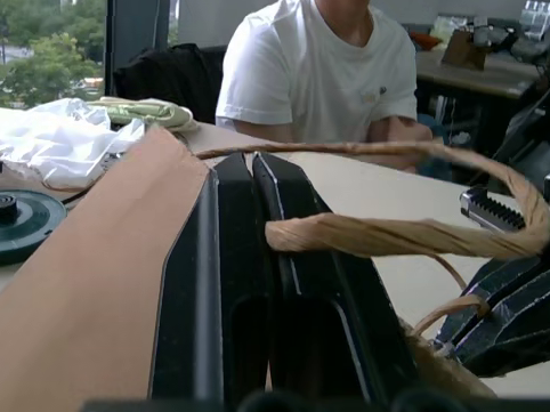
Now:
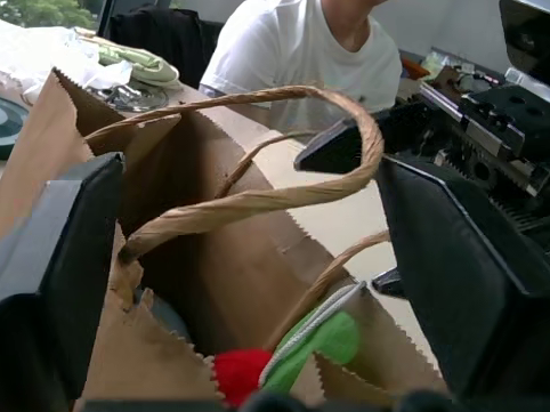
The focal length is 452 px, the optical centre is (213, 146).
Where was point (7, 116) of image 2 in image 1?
[32, 210]
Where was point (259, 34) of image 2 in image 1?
[262, 54]
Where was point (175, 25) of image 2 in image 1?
[177, 63]
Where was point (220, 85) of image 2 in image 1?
[236, 113]
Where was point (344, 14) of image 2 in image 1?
[343, 12]
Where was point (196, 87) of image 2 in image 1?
[213, 122]
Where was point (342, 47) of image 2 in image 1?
[349, 44]
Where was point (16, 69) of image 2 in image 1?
[31, 156]
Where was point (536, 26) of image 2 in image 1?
moved
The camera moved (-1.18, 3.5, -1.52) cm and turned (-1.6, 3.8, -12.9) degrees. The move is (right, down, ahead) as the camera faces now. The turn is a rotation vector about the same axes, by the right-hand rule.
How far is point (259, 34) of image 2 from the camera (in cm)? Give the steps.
Match in image 1: (262, 54)
Lens distortion: small
Corrected for the turn = (262, 54) rotated by (1.6, -3.8, 12.9) degrees = (253, 51)
Disparity in y = 51 - 34 = 17 px
Pixels from centre = 51 - 146 = -95 px
Depth = (focal length * move down - pixels from centre * move ahead) / disparity = (452 * 3.5 - (-95) * (-1.52)) / 17 = (1582 - 144.4) / 17 = 1437.6 / 17 = 84.6 cm
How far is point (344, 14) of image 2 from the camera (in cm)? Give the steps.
Match in image 1: (343, 12)
Lens distortion: small
Corrected for the turn = (343, 12) rotated by (1.6, -3.8, 12.9) degrees = (340, 30)
Disparity in y = 30 - 14 = 16 px
Pixels from centre = 30 - 146 = -116 px
Depth = (focal length * move down - pixels from centre * move ahead) / disparity = (452 * 3.5 - (-116) * (-1.52)) / 16 = (1582 - 176.32) / 16 = 1405.68 / 16 = 87.9 cm
